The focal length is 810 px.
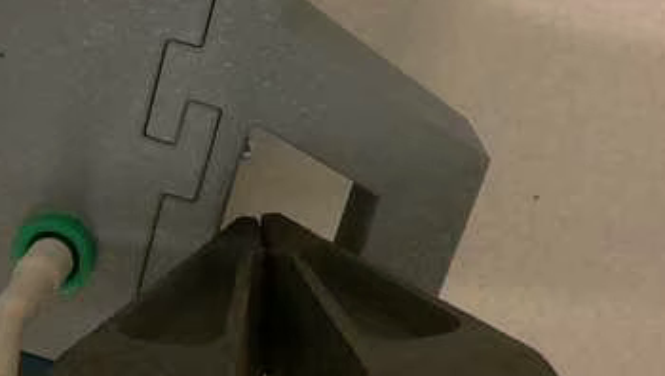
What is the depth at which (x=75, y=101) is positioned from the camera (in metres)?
0.123

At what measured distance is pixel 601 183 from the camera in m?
0.220

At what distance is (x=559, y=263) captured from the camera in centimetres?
22.8

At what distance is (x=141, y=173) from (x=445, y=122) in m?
0.049

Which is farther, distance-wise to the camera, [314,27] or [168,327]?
[314,27]

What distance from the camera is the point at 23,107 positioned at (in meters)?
0.123

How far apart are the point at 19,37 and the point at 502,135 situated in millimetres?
133

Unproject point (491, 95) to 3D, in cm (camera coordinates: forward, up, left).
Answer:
(21.1, 2.4, -3.9)

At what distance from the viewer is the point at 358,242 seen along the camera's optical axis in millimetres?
134

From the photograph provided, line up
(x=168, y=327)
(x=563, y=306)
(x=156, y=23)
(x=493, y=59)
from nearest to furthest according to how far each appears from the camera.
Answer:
(x=168, y=327), (x=156, y=23), (x=493, y=59), (x=563, y=306)

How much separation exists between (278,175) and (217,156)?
0.085 meters

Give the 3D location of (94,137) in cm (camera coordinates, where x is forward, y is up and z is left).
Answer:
(12.5, 0.8, 3.8)

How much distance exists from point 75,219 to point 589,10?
0.449ft

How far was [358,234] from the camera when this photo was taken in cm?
13.4

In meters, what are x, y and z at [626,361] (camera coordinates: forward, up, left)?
(0.238, -0.046, -0.078)

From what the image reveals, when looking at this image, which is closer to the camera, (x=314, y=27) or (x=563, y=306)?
(x=314, y=27)

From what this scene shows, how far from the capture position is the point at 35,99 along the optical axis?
4.82 inches

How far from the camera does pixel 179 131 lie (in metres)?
0.125

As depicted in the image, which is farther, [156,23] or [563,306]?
[563,306]

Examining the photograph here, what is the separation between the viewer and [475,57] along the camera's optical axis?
208 mm

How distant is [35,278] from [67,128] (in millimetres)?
24

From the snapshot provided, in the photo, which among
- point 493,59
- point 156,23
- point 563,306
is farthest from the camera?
point 563,306

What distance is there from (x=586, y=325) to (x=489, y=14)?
9.0 cm
